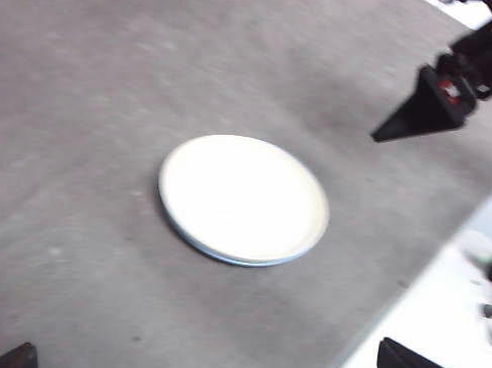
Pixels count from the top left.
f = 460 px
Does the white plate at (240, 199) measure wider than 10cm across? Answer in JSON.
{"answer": true}
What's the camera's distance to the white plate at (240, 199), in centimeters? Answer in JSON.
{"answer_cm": 57.6}
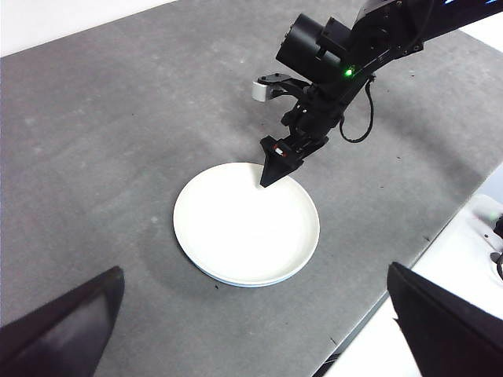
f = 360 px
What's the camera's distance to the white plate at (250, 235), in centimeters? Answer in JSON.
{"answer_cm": 50.3}
